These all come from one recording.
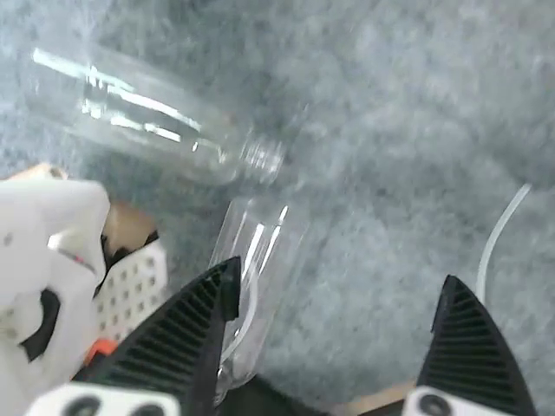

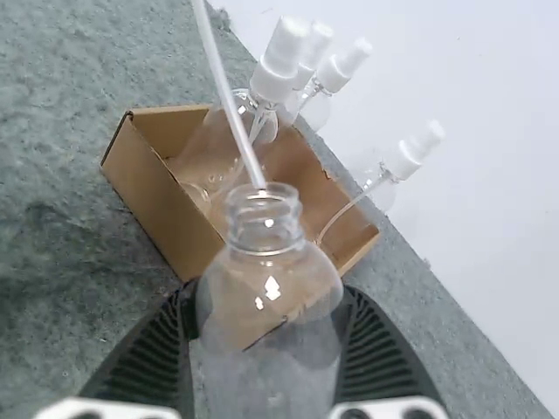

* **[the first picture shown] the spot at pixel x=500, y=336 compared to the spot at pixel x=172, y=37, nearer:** the spot at pixel x=500, y=336
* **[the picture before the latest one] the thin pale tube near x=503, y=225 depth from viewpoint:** 20 cm
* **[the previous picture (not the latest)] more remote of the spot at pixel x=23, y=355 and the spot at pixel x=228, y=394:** the spot at pixel x=228, y=394
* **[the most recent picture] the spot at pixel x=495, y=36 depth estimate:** 37 cm
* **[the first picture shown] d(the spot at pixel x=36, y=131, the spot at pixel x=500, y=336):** 23 cm
